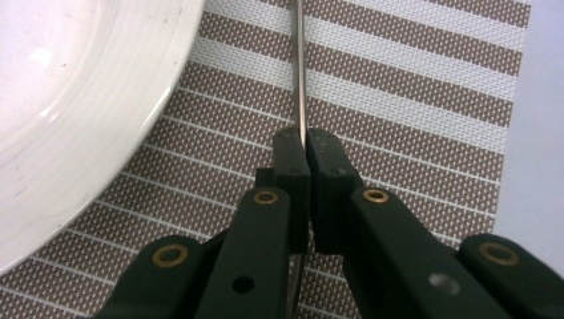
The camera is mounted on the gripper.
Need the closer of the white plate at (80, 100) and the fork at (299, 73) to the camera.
the white plate
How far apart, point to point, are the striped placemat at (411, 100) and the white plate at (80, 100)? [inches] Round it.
approx. 5 inches
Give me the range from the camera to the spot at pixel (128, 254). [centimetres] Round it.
approx. 10 centimetres
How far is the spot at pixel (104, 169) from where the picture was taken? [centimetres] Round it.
approx. 7 centimetres
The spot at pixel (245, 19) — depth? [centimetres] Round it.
approx. 12 centimetres
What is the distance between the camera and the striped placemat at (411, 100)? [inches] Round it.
approx. 5 inches
